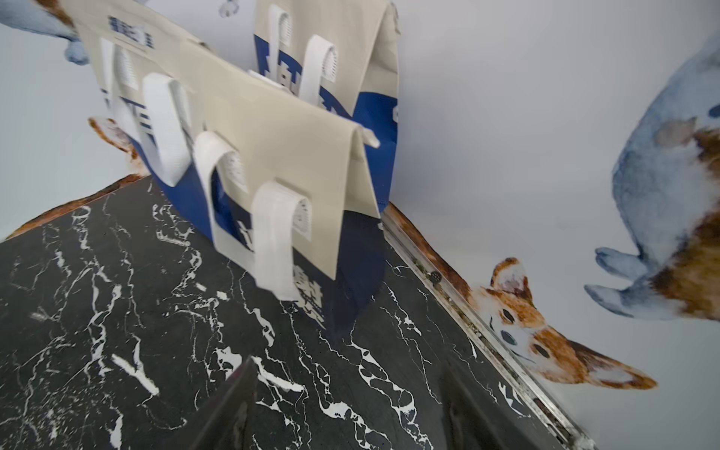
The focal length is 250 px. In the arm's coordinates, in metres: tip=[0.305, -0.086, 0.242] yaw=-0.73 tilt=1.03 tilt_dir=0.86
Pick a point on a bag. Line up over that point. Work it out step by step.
Bag: at (338, 35)
Going straight down, the gripper lands at: (355, 390)
Offset right in the picture ≈ -0.013 m
Offset up in the picture ≈ 0.244 m
Picture right, in the arm's axes = (cos(yaw), sin(yaw)) = (cos(-0.73), sin(-0.73)) = (0.745, -0.667)
Picture up, in the arm's axes = (-sin(yaw), cos(yaw)) = (0.667, 0.745)
Move = offset right × picture right + offset up × picture up = -0.013 × (0.745, -0.667) + 0.244 × (0.667, 0.745) = (0.153, 0.190) m
Target = tip + move = (0.305, -0.086) + (0.153, 0.190) = (0.458, 0.104) m
Distance to move = √(0.153² + 0.190²) = 0.244 m
Lined up to begin with (within 0.02 m)? 0.244 ≥ 0.02, so no
